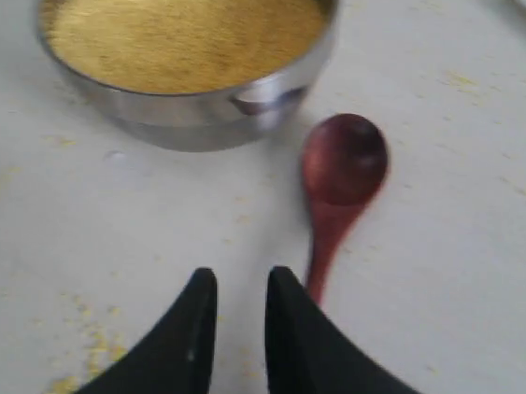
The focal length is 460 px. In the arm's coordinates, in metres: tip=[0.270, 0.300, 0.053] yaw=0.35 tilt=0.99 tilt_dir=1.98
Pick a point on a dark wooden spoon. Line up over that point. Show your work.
Dark wooden spoon: pixel (346, 152)
Going straight down, the gripper lands at: (255, 366)
Gap right in the image ≈ 0.043 m
Gap up in the image ≈ 0.093 m
Image right, in the arm's axes = (cos(yaw), sin(yaw)) = (cos(0.35), sin(0.35)) = (0.939, 0.343)
Image up, in the arm's axes = (-sin(yaw), cos(yaw)) = (-0.343, 0.939)
Move = gap right · image right + gap up · image up = 0.043 · (0.939, 0.343) + 0.093 · (-0.343, 0.939) = (0.008, 0.102) m
Target = tip + move = (0.270, 0.300) + (0.008, 0.102) = (0.278, 0.402) m
Distance to move = √(0.008² + 0.102²) = 0.102 m
Lined up to begin with (within 0.02 m)? 0.102 ≥ 0.02, so no
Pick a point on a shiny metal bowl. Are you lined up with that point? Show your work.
Shiny metal bowl: pixel (232, 117)
Going straight down, the gripper lands at: (255, 366)
Gap right in the image ≈ -0.007 m
Gap up in the image ≈ 0.088 m
Image right, in the arm's axes = (cos(yaw), sin(yaw)) = (cos(0.35), sin(0.35)) = (0.939, 0.343)
Image up, in the arm's axes = (-sin(yaw), cos(yaw)) = (-0.343, 0.939)
Move = gap right · image right + gap up · image up = -0.007 · (0.939, 0.343) + 0.088 · (-0.343, 0.939) = (-0.037, 0.080) m
Target = tip + move = (0.270, 0.300) + (-0.037, 0.080) = (0.233, 0.380) m
Distance to move = √((-0.037)² + 0.080²) = 0.088 m
Lined up (within 0.02 m)? 0.088 ≥ 0.02, so no
